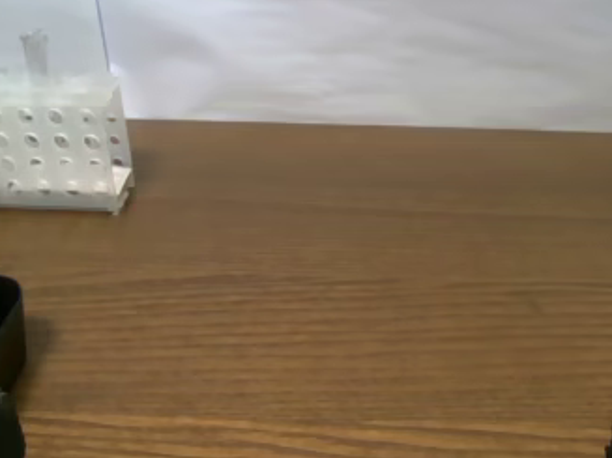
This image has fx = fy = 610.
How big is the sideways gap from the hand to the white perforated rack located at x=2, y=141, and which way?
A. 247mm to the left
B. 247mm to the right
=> A. 247mm to the left
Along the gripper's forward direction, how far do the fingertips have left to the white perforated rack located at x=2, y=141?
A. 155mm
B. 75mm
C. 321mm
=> C. 321mm
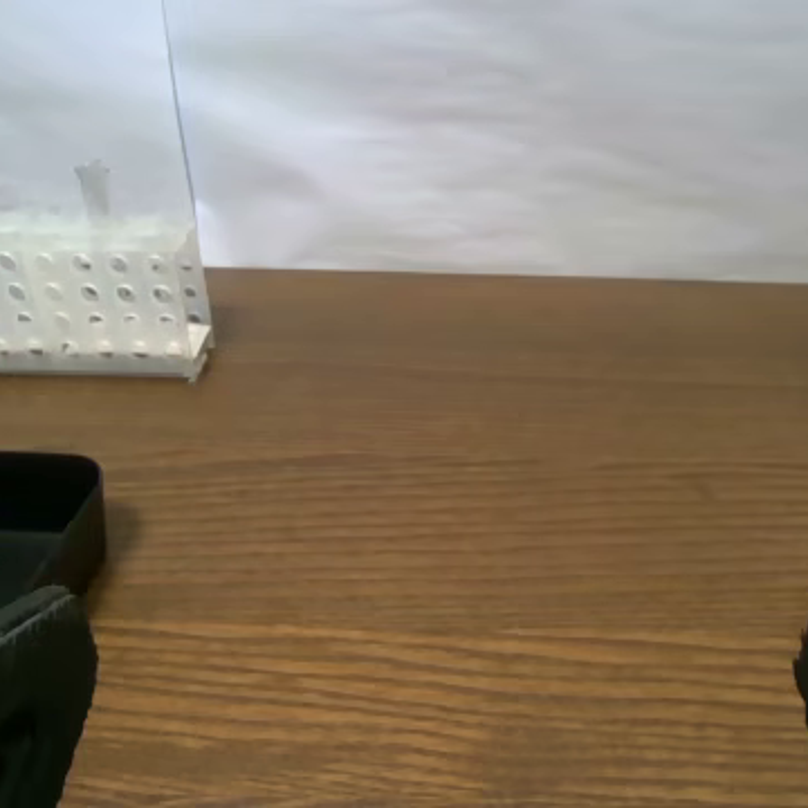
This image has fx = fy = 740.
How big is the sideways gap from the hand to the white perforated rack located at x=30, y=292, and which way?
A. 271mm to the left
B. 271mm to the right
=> A. 271mm to the left
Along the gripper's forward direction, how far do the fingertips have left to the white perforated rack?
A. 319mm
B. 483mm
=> A. 319mm
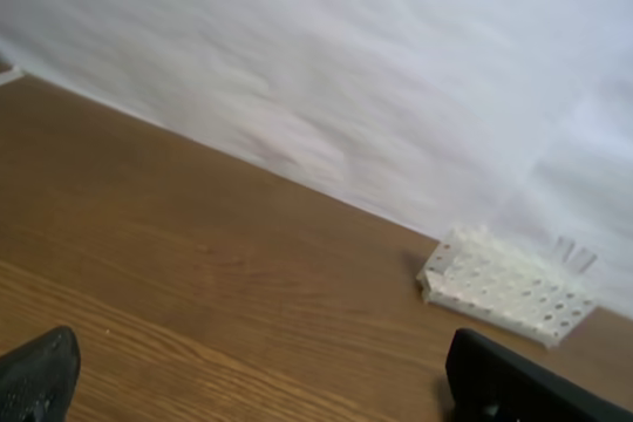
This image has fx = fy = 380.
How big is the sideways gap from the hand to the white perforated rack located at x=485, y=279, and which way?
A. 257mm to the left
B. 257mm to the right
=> B. 257mm to the right
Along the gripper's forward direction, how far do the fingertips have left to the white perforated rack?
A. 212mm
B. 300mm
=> B. 300mm
